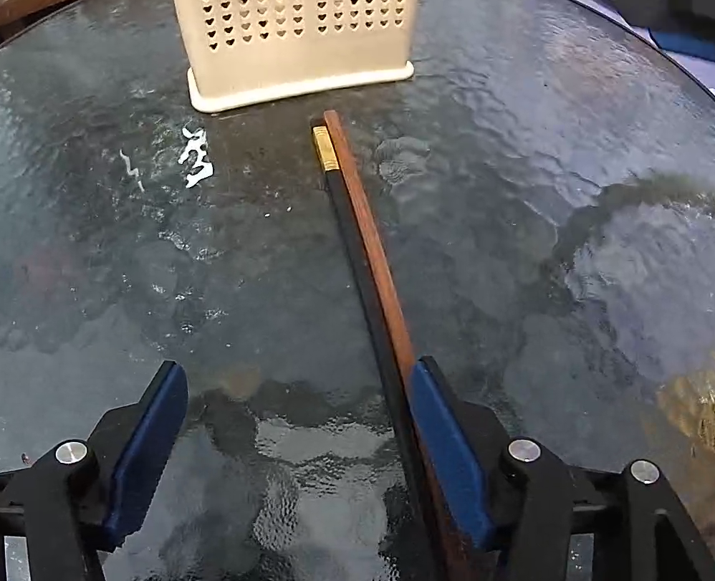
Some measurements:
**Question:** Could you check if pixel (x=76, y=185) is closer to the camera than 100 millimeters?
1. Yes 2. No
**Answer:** 2. No

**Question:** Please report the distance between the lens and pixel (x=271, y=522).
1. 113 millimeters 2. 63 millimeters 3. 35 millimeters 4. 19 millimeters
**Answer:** 1. 113 millimeters

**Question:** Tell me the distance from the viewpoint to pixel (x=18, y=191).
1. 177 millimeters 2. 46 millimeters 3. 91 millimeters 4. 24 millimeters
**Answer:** 1. 177 millimeters

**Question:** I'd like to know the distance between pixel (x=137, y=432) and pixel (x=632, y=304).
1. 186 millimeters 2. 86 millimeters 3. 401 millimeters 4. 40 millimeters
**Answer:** 1. 186 millimeters

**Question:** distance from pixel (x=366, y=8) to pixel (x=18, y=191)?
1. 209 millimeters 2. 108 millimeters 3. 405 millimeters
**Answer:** 1. 209 millimeters

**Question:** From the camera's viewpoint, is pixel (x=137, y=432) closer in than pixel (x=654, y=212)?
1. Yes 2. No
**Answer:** 1. Yes

